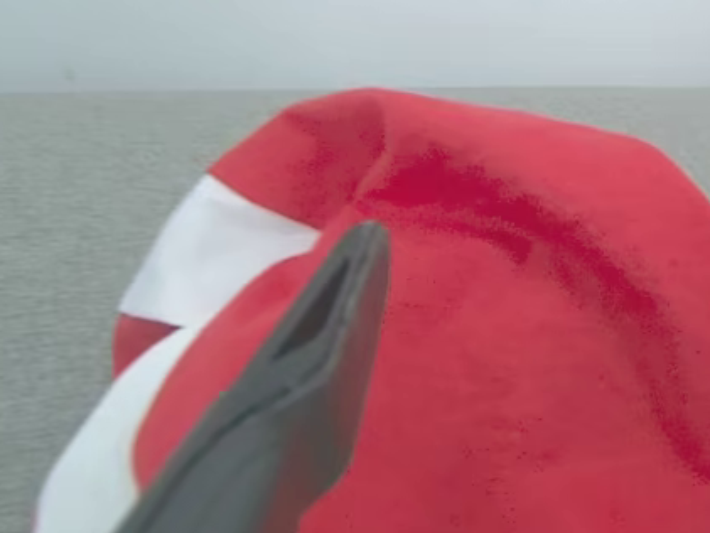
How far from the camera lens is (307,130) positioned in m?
0.206

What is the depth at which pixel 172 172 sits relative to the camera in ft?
1.099

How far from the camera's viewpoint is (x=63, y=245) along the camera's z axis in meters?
0.290

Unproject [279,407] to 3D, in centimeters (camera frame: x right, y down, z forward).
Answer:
(-0.7, 1.4, 8.4)

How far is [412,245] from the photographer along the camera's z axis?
192mm

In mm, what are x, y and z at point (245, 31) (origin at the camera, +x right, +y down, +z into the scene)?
(-69, -154, 551)

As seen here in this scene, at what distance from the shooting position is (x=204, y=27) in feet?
1.780

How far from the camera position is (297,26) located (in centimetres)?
55.6

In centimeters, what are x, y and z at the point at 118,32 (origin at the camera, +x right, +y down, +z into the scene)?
(-14.2, -14.5, 53.4)

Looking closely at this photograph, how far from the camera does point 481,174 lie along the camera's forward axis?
0.176m

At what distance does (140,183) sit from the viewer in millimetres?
326

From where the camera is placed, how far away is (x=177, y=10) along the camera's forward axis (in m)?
0.532
